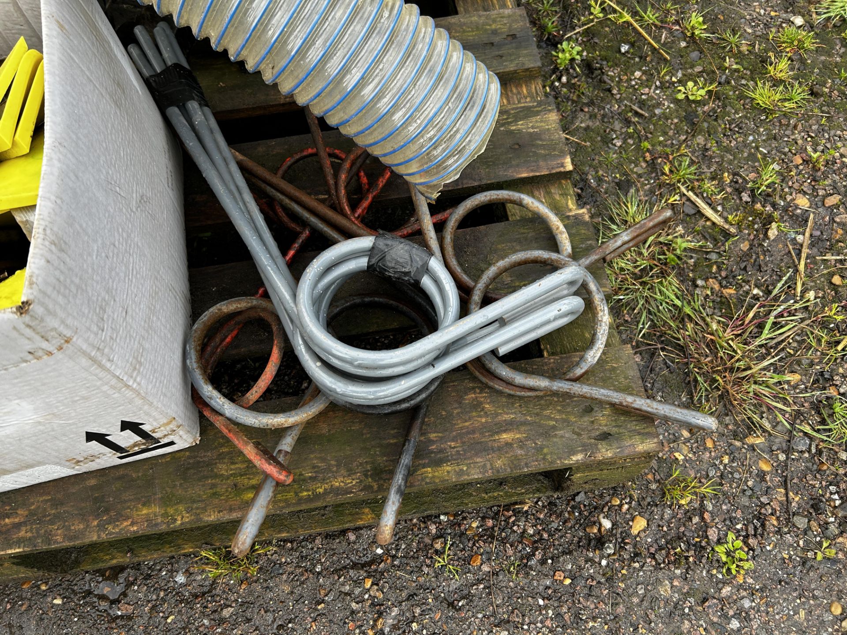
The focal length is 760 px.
Which is farther away in this picture, the weathered pallet plank @ (489, 170) or the rusty metal rod @ (267, 487)? Tell me briefly.
Answer: Farther: the weathered pallet plank
depth of the grey metal rod bundle
Use cm. Tell me briefly.
Answer: Maybe 71.1 cm.
3.3 cm of clearance, enough for the rusty metal rod @ (267, 487)? Answer yes or no.
Answer: Yes.
To grasp the black tape wrap @ (398, 259), what opening width is needed in cm? Tell me briefly.
Answer: Around 5.3 cm across.
With the gripper opened to 20 cm, will the grey metal rod bundle fit between the fingers? Answer yes or no.
Answer: No.
